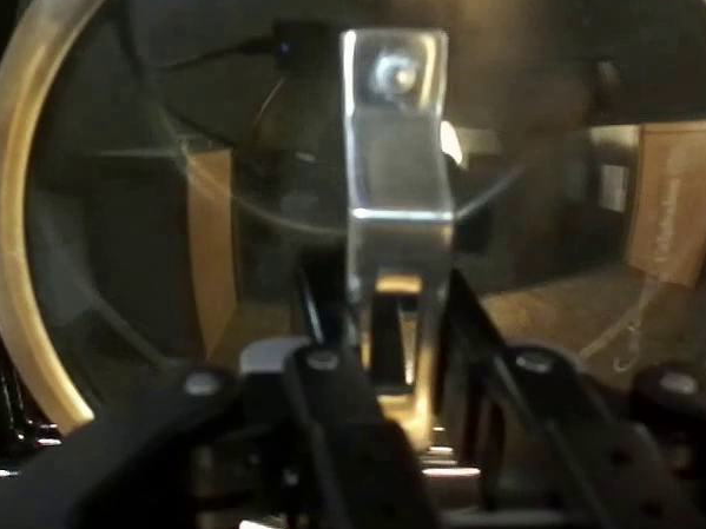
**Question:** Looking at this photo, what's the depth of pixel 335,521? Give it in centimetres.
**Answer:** 8.8

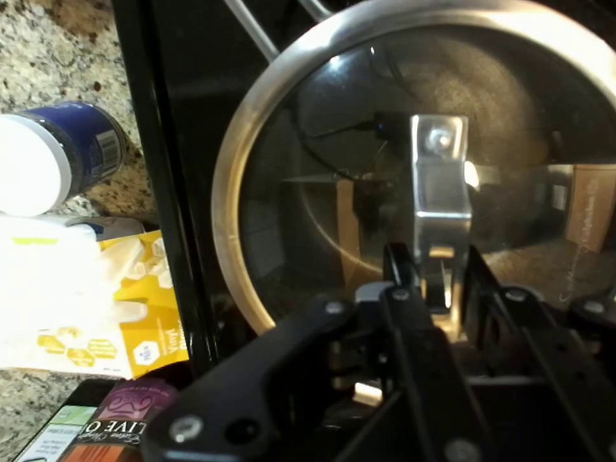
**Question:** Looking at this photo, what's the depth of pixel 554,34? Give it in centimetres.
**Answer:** 14.9

